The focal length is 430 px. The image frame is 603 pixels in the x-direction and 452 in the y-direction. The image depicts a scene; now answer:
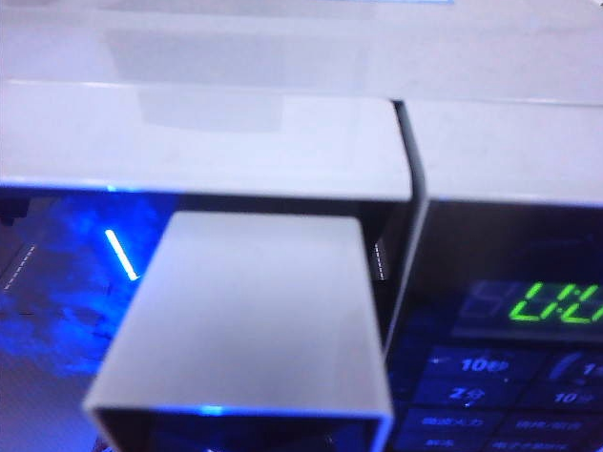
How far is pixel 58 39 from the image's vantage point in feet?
0.360

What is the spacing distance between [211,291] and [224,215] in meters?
0.017

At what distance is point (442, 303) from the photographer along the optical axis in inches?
3.21

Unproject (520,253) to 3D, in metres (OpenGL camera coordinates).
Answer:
(0.038, -0.005, -0.075)

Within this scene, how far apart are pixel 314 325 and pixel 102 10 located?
115 millimetres

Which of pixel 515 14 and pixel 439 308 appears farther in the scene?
pixel 515 14

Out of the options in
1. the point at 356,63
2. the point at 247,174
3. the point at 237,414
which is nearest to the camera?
the point at 237,414

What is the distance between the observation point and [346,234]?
7.3 centimetres

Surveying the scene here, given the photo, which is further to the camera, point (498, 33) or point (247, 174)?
point (498, 33)

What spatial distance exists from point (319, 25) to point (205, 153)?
0.213 ft

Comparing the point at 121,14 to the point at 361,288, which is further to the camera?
the point at 121,14

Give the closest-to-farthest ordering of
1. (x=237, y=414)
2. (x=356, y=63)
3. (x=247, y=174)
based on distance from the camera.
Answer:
1. (x=237, y=414)
2. (x=247, y=174)
3. (x=356, y=63)

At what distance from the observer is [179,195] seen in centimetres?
7.4

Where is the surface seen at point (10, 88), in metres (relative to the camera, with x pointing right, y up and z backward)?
(-0.061, 0.029, -0.092)

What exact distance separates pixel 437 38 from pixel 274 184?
0.074 metres

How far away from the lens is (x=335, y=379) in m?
0.055

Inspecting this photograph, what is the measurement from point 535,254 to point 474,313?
16 mm

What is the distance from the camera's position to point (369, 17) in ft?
0.415

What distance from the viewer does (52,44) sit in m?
0.108

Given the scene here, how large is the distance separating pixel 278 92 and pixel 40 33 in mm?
68

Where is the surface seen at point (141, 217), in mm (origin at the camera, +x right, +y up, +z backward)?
(-28, 1, -77)

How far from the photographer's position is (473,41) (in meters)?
0.116

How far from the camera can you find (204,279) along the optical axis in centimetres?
6.5
